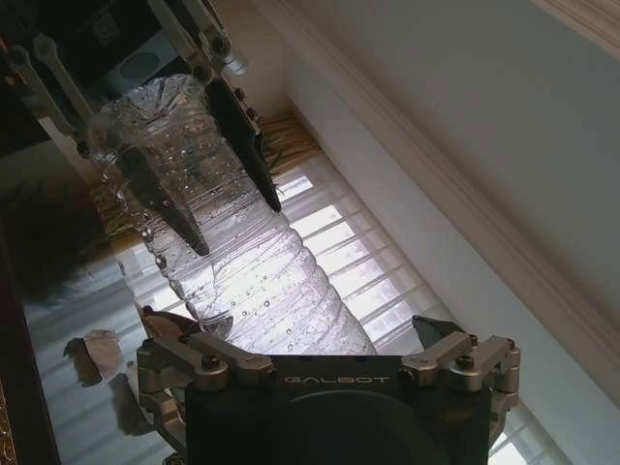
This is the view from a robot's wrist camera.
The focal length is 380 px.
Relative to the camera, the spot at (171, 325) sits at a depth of 1.85 m.
